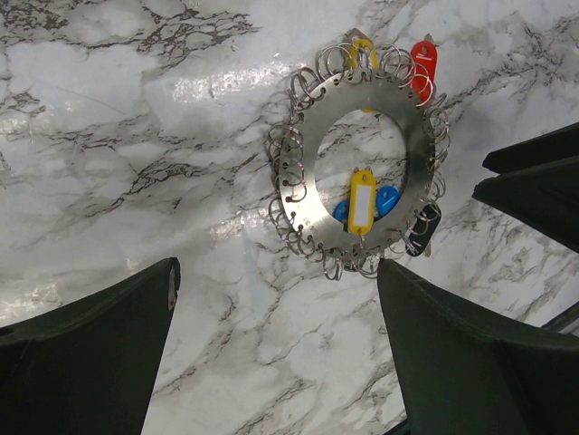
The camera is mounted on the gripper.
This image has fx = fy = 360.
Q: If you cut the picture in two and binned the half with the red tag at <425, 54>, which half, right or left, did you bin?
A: right
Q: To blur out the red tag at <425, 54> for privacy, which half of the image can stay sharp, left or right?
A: left
